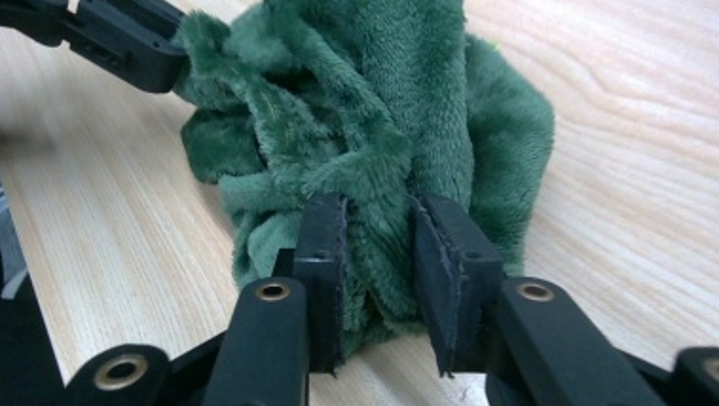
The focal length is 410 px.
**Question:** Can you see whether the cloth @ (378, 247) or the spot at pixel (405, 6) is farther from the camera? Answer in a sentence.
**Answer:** Given the cloth @ (378, 247) and the spot at pixel (405, 6), the farther one from the lens is the spot at pixel (405, 6).

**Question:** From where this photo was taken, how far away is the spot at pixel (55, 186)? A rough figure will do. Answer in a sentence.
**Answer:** The depth of the spot at pixel (55, 186) is 21 cm.

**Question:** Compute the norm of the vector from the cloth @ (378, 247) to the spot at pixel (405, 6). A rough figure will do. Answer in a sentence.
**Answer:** Between the cloth @ (378, 247) and the spot at pixel (405, 6), the distance is 8 cm.

